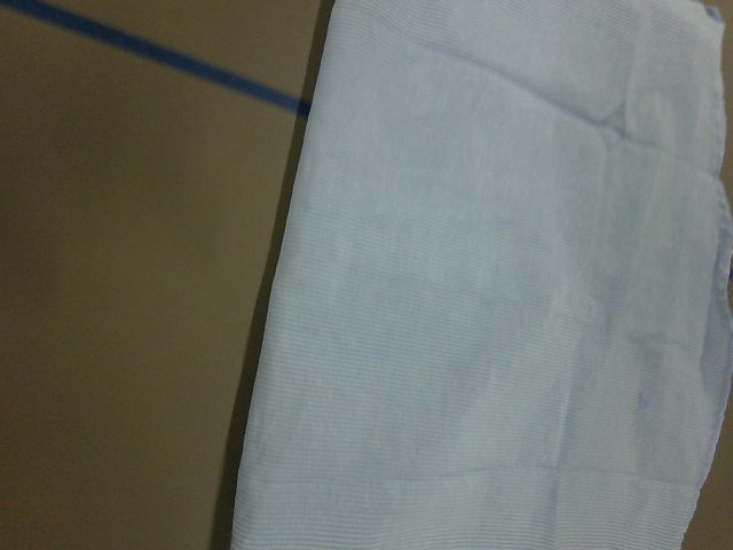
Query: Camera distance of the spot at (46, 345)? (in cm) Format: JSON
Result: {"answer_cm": 20.6}
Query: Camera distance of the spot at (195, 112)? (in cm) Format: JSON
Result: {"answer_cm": 22.0}
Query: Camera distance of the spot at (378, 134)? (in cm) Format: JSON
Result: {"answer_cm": 25.3}
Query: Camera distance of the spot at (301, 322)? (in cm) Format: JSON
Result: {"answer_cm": 24.2}
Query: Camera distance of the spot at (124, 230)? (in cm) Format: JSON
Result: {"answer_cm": 21.4}
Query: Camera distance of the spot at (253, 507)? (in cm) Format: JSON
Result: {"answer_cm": 23.7}
